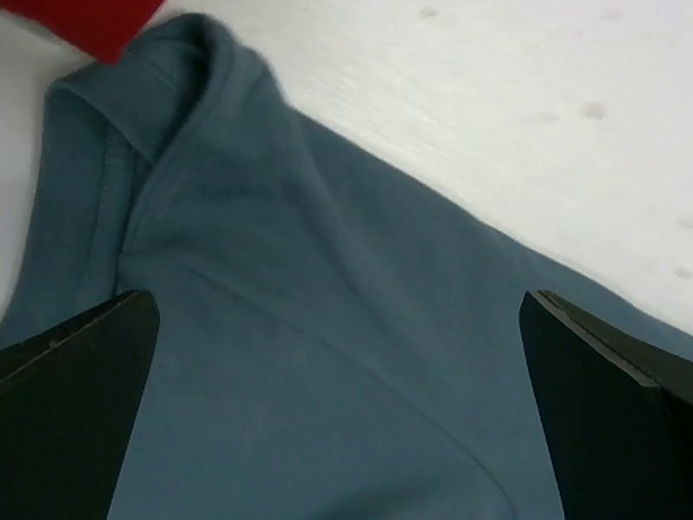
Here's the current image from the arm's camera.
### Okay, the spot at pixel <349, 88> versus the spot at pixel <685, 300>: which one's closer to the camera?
The closer one is the spot at pixel <349, 88>.

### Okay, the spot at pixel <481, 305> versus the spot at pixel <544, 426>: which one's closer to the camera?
The closer one is the spot at pixel <544, 426>.

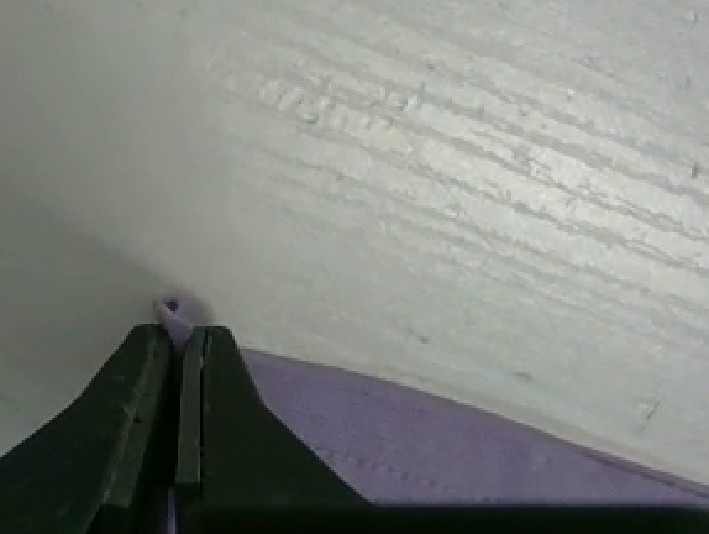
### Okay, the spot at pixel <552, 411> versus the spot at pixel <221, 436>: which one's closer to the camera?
The closer one is the spot at pixel <221, 436>.

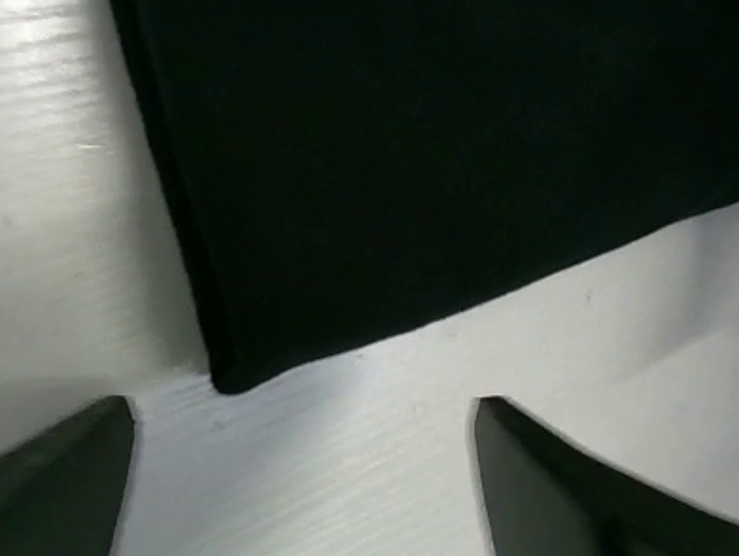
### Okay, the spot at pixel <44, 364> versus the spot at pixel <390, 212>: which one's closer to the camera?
The closer one is the spot at pixel <44, 364>.

